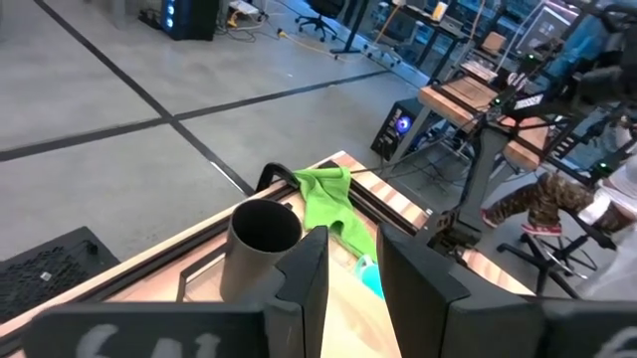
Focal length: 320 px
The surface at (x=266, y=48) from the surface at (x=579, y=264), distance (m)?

3.79 m

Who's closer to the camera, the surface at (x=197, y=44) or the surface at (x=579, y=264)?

The surface at (x=579, y=264)

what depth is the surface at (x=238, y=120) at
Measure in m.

2.52 m

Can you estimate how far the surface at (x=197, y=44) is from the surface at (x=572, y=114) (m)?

3.51 m

